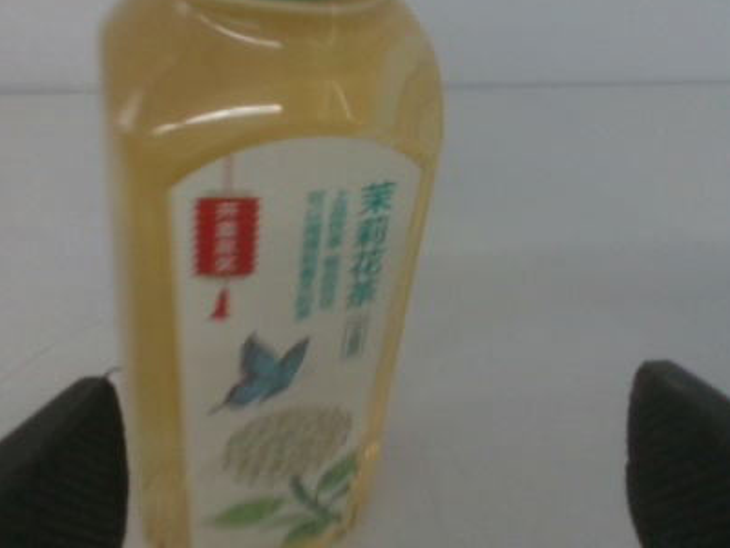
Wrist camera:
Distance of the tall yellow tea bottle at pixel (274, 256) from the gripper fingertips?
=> 3.8 centimeters.
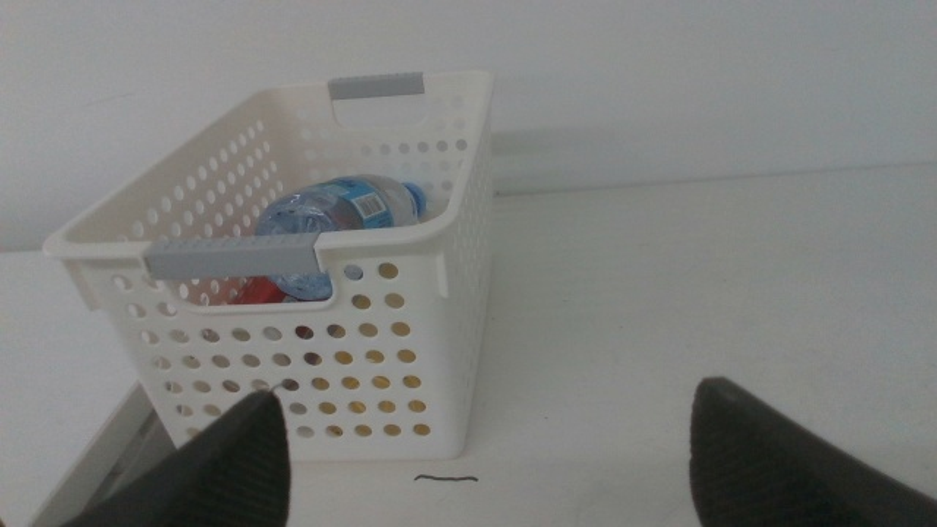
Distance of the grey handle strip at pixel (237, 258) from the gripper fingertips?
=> 17.6 centimeters.
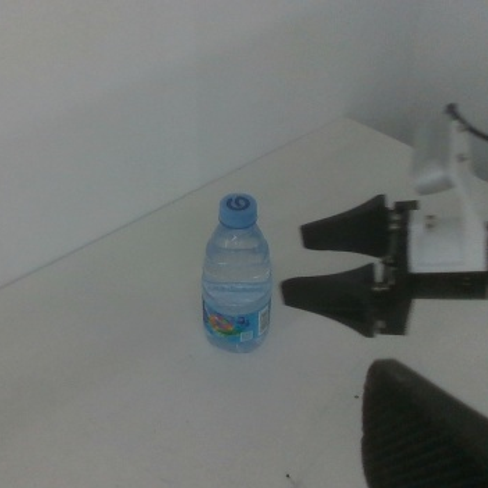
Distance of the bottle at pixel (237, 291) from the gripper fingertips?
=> 42.1 centimeters.
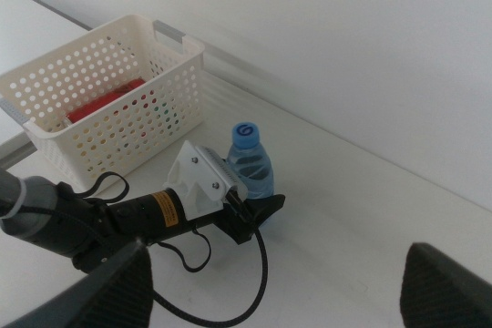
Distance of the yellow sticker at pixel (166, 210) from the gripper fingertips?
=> 34.6 centimeters.
